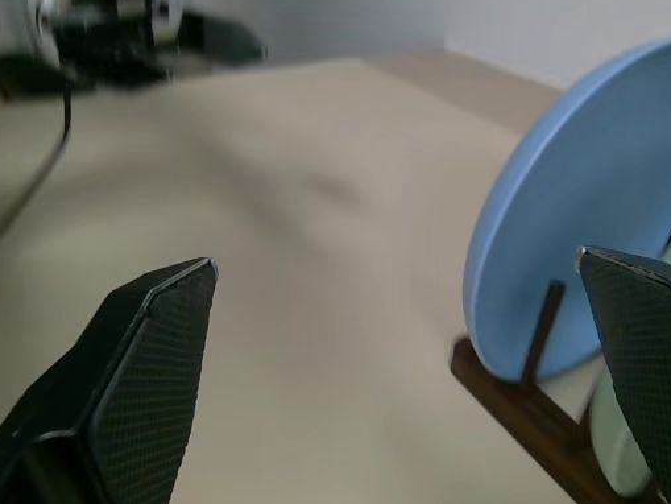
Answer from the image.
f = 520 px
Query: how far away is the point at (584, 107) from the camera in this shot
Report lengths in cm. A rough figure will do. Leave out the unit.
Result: 18
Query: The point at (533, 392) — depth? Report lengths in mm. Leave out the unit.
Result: 280
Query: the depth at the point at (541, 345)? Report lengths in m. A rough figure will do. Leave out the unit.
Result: 0.26
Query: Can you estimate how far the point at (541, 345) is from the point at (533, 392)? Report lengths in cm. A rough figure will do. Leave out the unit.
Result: 4
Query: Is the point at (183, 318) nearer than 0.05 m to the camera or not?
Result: No.
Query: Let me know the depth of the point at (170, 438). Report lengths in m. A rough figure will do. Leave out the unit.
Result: 0.08
